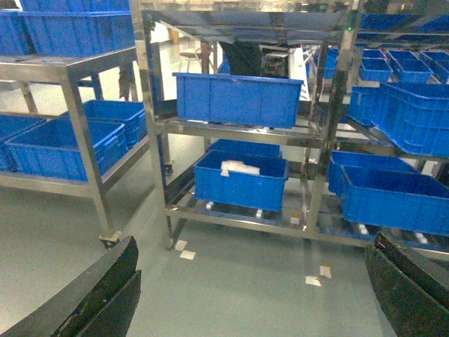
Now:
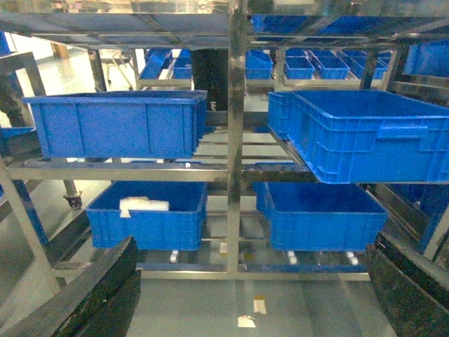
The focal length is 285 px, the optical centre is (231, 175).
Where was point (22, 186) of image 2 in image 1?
[160, 138]
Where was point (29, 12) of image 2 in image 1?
[196, 10]
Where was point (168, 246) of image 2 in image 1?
[254, 204]
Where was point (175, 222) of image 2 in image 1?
[264, 184]
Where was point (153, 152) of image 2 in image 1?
[262, 120]
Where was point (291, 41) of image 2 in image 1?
[384, 38]
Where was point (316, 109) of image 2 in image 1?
[407, 92]
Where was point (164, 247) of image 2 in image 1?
[251, 205]
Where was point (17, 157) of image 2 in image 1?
[161, 116]
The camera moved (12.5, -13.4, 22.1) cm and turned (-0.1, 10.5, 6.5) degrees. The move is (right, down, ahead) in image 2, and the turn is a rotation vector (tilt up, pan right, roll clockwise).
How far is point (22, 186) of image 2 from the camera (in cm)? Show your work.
Match in image 1: (160, 138)
Lens distortion: small
Without the rotation = (160, 138) rotated by (0.1, -10.5, -6.5) degrees = (97, 147)
Parallax in x = 97 - 22 = 75 px
Pixels from centre = 97 - 231 = -134 px
Depth = (focal length * move right - pixels from centre * move ahead) / parallax = (285 * 12.5 - (-134) * 22.1) / 75 = (3562.5 - (-2961.4)) / 75 = 6523.9 / 75 = 87.0 cm
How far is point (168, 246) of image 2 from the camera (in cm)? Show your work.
Match in image 1: (254, 204)
Lens distortion: small
Without the rotation = (254, 204) rotated by (0.1, -10.5, -6.5) degrees = (205, 204)
Parallax in y = 204 - 246 = -42 px
Pixels from centre = 204 - 175 = 29 px
Depth = (focal length * move down - pixels from centre * move ahead) / parallax = (285 * (-13.4) - 29 * 22.1) / (-42) = (-3819 - 640.9) / (-42) = -4459.9 / (-42) = 106.2 cm
